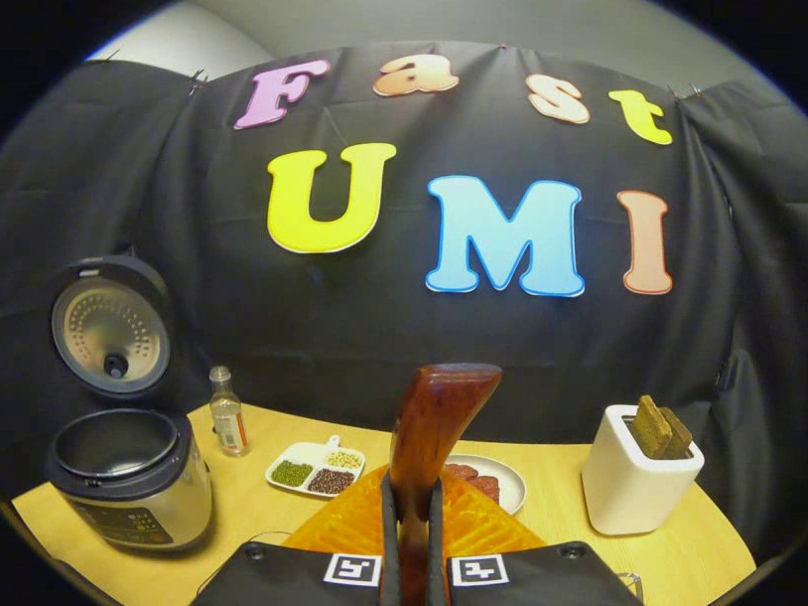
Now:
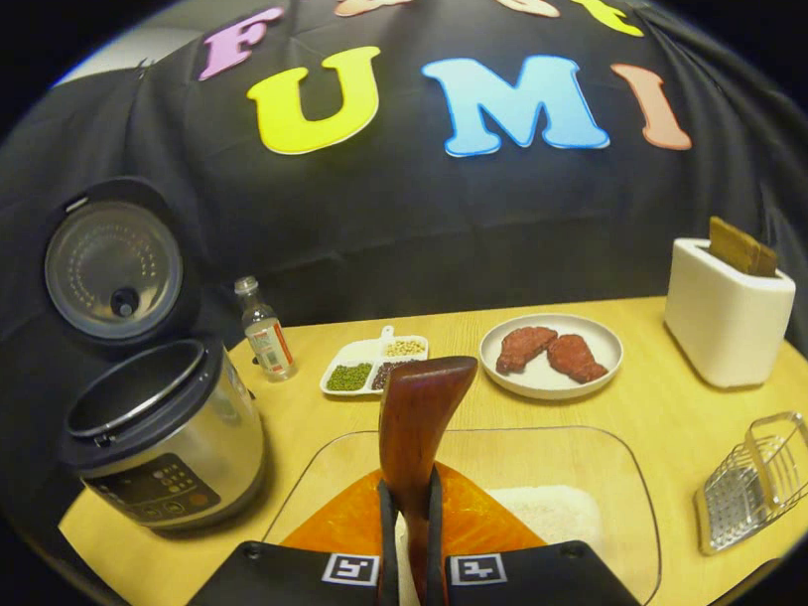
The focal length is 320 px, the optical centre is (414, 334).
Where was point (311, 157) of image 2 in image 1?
[306, 257]
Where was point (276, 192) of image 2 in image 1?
[269, 281]
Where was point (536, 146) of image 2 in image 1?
[510, 290]
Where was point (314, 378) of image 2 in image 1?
[262, 464]
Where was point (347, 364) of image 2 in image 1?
[293, 460]
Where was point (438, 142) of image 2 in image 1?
[421, 271]
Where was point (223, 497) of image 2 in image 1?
[176, 539]
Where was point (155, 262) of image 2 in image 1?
[147, 343]
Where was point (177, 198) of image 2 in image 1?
[183, 253]
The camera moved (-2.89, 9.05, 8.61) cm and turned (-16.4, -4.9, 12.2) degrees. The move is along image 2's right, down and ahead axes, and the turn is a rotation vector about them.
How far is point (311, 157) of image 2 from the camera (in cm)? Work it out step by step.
In image 1: (306, 257)
Lens distortion: too large to triangulate
Estimated depth ≈ 57.6 cm
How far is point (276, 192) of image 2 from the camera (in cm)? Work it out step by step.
In image 1: (269, 281)
Lens distortion: too large to triangulate
Estimated depth ≈ 62.2 cm
